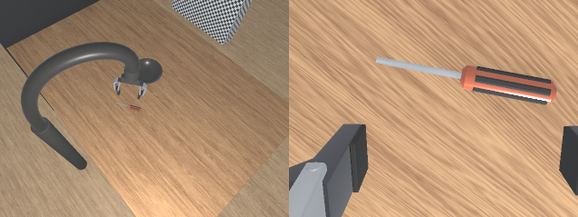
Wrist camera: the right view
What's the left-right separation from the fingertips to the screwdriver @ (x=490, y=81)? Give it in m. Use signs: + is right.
0.025
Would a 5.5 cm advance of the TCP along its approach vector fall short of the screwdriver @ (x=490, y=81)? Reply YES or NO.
YES.
